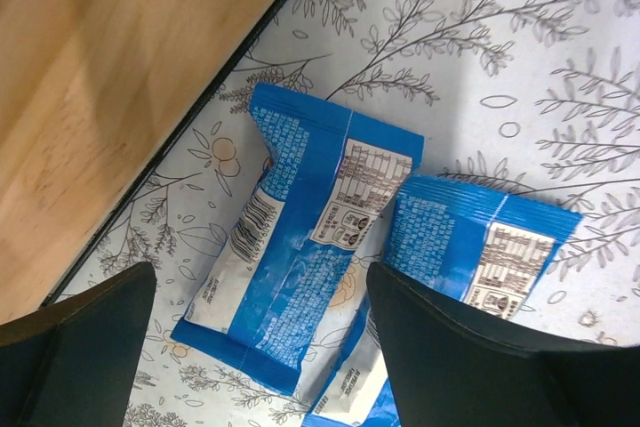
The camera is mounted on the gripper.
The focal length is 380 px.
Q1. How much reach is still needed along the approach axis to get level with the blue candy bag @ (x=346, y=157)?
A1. 1.9 centimeters

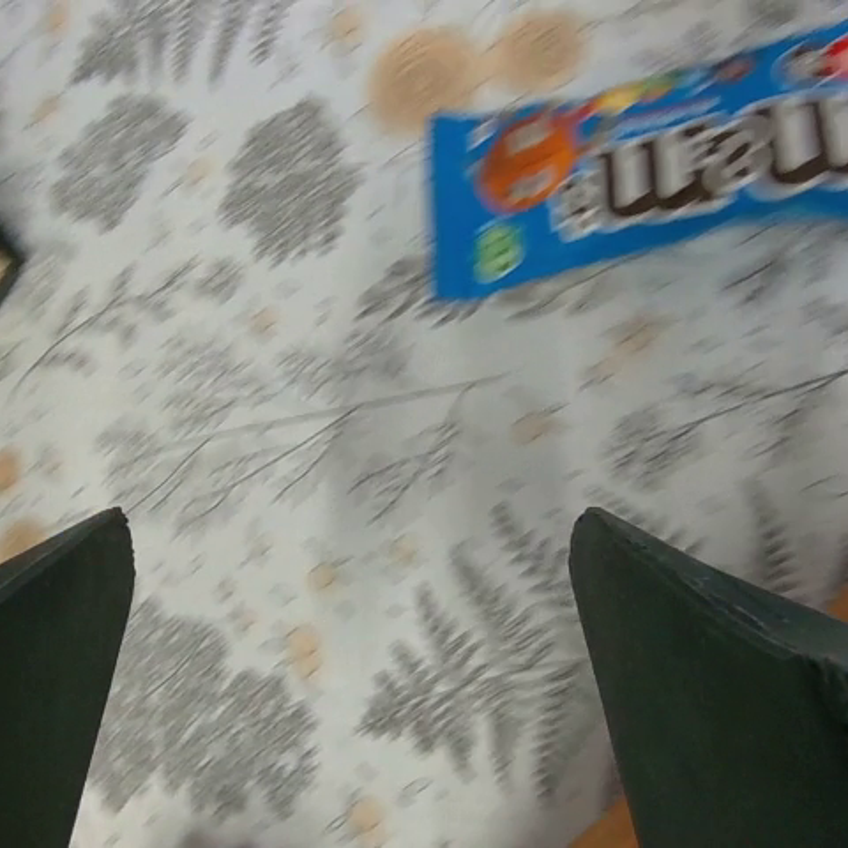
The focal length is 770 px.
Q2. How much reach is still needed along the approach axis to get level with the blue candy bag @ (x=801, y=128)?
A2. 10.3 centimeters

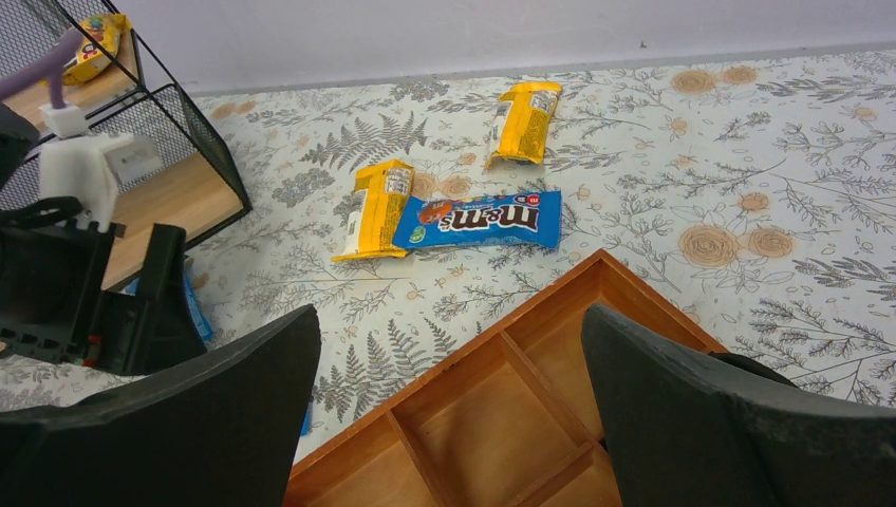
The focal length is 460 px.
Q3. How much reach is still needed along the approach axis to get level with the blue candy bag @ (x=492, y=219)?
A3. 18.2 centimeters

